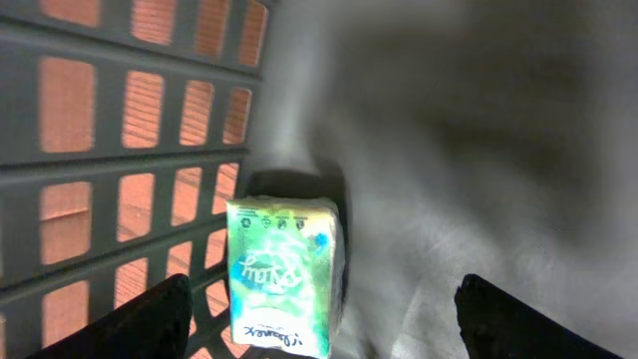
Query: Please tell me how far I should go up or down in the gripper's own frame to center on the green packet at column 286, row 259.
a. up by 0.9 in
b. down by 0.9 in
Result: b
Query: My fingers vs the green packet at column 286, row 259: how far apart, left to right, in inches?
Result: left by 0.6 in
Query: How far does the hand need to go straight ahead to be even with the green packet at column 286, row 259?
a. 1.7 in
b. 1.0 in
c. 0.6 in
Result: a
